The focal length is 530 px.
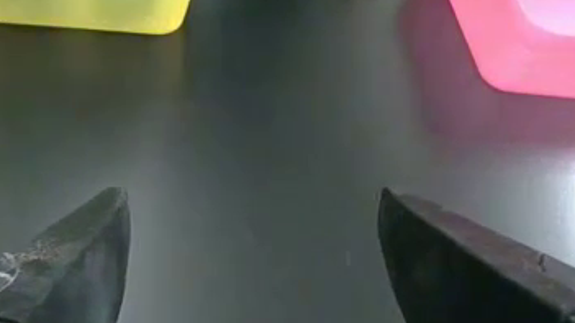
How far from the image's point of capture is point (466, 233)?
0.289ft

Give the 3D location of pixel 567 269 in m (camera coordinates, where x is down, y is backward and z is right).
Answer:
(0.014, -0.077, 0.037)

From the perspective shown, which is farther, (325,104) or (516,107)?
(516,107)

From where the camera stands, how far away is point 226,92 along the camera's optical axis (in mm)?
356

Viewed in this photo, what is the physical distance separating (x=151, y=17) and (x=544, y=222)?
28.7 cm

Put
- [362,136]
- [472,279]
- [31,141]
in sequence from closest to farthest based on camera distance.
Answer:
[472,279], [31,141], [362,136]

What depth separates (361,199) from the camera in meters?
0.336

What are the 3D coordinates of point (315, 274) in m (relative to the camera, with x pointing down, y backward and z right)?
(0.061, -0.300, 0.014)

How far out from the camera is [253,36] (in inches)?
15.45

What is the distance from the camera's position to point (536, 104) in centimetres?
42.8

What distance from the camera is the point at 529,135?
40.7 centimetres

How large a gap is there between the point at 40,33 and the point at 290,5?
193 mm

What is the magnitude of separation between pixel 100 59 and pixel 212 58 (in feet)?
0.252

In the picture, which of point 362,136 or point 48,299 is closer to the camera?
point 48,299

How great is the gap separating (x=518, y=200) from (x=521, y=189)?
0.011m

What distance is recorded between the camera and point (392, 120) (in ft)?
1.246

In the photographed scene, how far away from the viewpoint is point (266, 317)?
0.919 ft

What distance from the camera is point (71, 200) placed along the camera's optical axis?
283 mm

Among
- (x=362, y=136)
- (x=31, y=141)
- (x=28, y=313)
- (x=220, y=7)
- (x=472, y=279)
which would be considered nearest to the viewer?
(x=28, y=313)

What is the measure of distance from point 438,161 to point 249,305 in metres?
0.166

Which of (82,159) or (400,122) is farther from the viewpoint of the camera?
(400,122)

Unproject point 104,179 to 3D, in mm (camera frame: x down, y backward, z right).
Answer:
(10, -296, -105)

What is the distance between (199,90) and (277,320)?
0.155m
